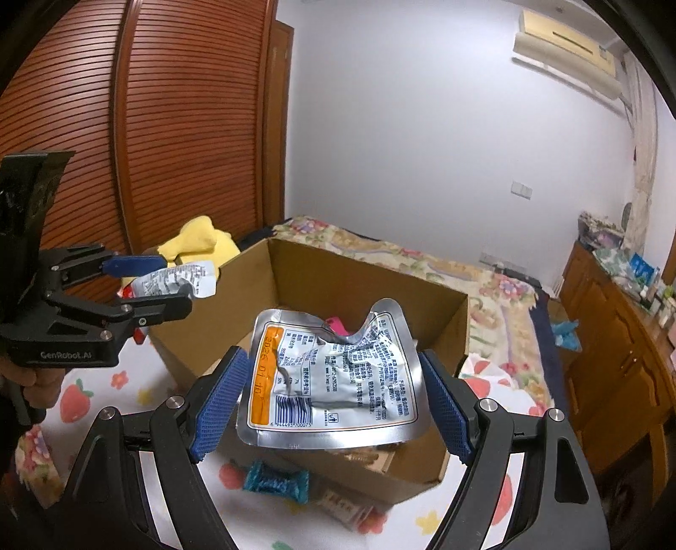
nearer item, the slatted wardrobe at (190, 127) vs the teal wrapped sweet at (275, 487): teal wrapped sweet
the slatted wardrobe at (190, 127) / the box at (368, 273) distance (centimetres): 89
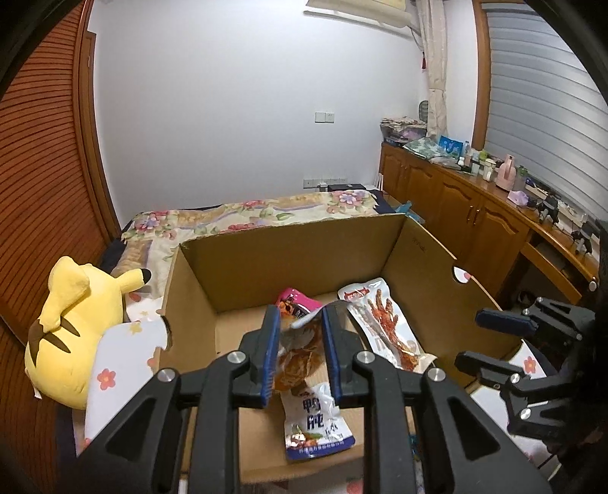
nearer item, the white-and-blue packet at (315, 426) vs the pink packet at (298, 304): white-and-blue packet
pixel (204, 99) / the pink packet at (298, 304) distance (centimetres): 179
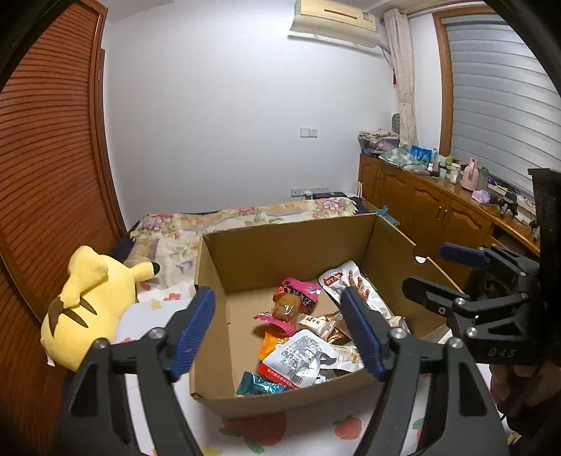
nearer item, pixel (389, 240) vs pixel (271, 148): pixel (389, 240)
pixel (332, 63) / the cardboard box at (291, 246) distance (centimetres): 207
